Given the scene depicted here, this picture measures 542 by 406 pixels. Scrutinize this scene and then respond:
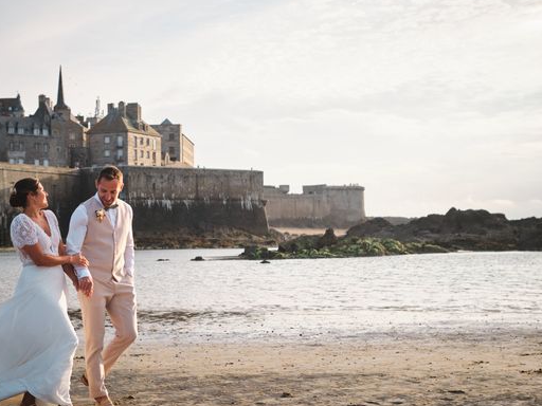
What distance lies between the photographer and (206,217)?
67450 millimetres

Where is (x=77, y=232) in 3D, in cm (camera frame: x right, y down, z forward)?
(-143, 22, 579)

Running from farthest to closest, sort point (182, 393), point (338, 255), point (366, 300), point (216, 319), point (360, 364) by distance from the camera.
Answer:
point (338, 255), point (366, 300), point (216, 319), point (360, 364), point (182, 393)

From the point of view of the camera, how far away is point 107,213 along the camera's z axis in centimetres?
592

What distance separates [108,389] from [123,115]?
74139 mm

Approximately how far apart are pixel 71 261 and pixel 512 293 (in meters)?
15.2

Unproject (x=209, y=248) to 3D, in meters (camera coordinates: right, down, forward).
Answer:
(-4.90, 3.64, 62.28)

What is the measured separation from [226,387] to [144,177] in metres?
58.6

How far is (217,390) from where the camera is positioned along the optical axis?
261 inches

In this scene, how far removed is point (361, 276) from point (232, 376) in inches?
764

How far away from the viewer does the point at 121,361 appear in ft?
27.4

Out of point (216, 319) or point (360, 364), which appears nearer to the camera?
point (360, 364)

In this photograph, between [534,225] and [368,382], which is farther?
[534,225]

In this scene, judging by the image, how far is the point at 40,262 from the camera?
5.53 meters

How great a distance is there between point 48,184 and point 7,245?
19.5 ft

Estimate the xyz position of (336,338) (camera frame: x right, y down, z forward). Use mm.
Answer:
(842, 1763, 10277)

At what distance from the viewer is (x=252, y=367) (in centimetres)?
785

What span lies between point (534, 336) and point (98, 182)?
6517 millimetres

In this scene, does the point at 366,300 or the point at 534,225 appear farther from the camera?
the point at 534,225

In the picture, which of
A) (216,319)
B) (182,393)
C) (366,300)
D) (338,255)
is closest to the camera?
(182,393)

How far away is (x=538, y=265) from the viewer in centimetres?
3293

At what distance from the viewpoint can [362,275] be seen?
1061 inches

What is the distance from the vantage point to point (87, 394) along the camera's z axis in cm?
661
